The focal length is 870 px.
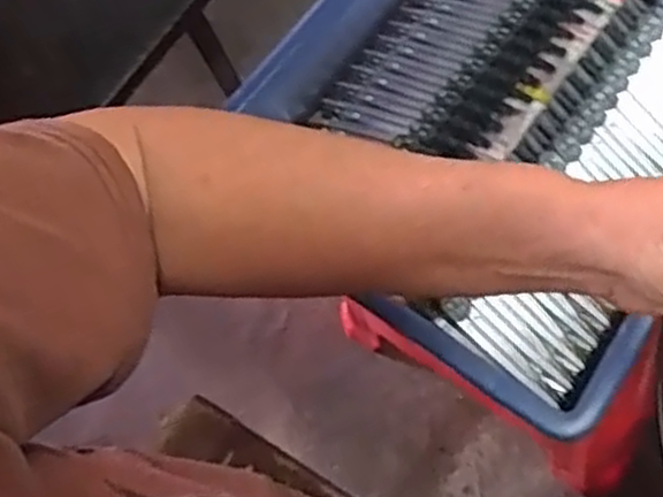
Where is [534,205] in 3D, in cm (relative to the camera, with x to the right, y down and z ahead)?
(7.1, -1.5, 29.8)

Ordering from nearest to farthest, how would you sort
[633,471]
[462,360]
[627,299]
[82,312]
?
[82,312] < [627,299] < [462,360] < [633,471]

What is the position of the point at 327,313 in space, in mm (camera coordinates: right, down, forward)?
(-2, 74, 1021)

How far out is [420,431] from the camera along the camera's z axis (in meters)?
0.974

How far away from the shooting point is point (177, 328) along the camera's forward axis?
1028 millimetres

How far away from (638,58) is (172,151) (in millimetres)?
318

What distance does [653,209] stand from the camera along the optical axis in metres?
0.282

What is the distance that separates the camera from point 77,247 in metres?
0.288

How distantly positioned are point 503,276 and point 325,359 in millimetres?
709

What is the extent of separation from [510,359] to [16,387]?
0.308 meters

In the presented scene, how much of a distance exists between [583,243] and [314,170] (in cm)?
10.3

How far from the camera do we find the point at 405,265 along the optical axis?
331 mm

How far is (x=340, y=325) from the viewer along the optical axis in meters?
1.021

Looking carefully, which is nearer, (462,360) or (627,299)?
(627,299)

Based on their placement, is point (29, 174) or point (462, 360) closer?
point (29, 174)

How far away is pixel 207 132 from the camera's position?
34.6cm

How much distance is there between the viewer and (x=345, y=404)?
3.296ft

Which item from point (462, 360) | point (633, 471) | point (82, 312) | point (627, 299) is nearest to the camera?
point (82, 312)

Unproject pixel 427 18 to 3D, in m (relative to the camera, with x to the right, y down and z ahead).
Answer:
(0.067, -0.159, 0.592)

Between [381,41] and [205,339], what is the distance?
528mm

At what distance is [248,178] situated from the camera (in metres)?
0.334

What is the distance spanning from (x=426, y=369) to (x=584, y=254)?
70.3 centimetres
